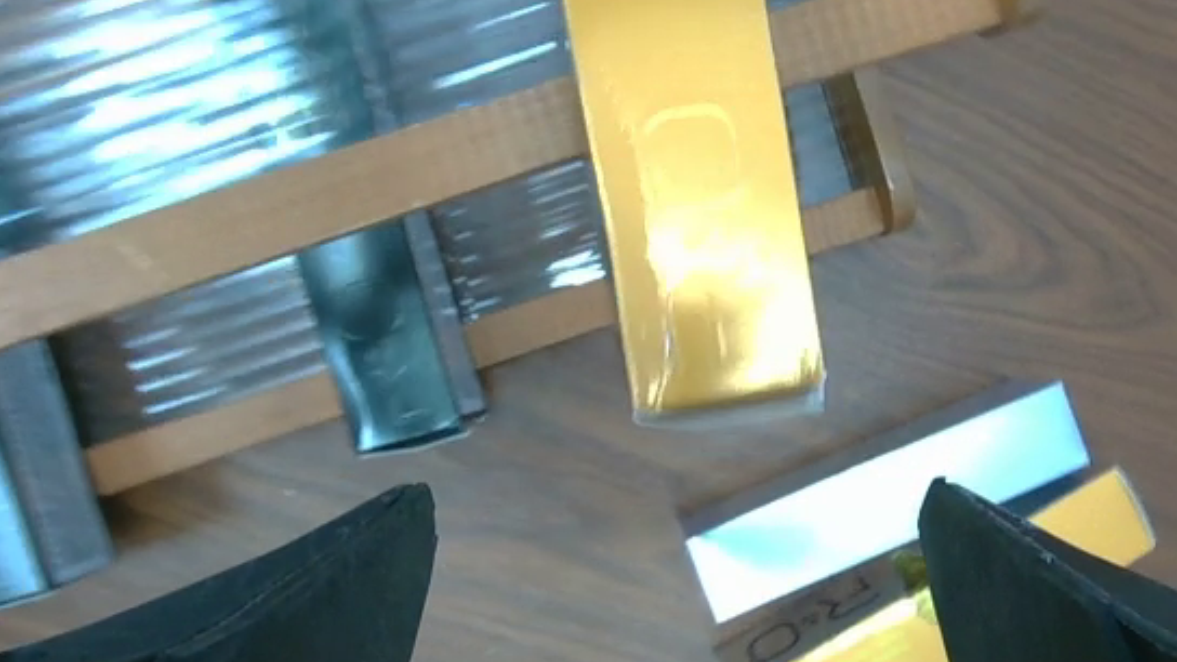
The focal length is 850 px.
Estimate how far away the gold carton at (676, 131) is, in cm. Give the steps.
Actual size ≈ 3.8 cm
Edges: (590, 146), (782, 114)
Size in the image = sqrt((782 - 590)^2 + (146 - 114)^2) = 195 px
Distance = focal length * actual size / size in the image = 850 * 3.8 / 195 = 16.6 cm
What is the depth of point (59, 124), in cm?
29.3
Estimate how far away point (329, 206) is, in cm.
21.0
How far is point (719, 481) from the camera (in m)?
0.384
